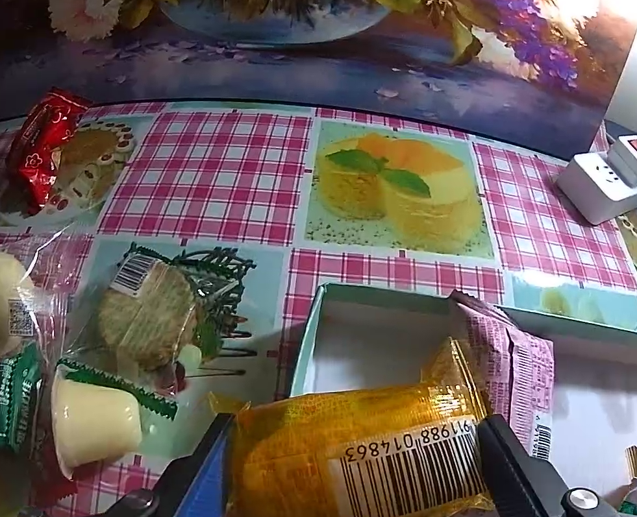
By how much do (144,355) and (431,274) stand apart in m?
0.16

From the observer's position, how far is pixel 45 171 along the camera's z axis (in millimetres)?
228

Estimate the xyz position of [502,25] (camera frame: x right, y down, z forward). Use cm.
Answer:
(12.9, -18.0, 23.8)

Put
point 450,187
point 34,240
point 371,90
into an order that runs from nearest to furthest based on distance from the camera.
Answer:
1. point 34,240
2. point 450,187
3. point 371,90

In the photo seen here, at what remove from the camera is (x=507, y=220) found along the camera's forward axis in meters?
0.25

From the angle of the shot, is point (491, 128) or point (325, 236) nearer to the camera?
point (325, 236)

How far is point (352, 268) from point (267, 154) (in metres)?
0.10

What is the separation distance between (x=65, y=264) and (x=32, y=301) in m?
0.04

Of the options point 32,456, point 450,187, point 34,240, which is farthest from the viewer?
point 450,187

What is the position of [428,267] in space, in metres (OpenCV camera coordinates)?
(0.062, 0.004, 0.220)

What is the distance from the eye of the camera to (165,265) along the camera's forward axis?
0.624 feet

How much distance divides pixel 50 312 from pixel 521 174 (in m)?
0.33

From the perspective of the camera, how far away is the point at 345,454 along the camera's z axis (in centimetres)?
9.6

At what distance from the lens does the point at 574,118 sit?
27.3cm

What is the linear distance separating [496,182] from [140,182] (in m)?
0.25

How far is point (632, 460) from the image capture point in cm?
15.3

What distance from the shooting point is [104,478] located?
0.15 metres

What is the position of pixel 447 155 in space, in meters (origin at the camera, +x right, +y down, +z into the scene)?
(0.093, -0.079, 0.279)

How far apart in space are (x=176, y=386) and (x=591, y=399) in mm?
223

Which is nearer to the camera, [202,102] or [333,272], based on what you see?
[333,272]

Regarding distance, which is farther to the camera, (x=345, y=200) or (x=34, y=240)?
(x=345, y=200)

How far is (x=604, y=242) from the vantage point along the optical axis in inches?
9.77

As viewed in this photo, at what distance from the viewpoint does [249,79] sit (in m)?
0.29
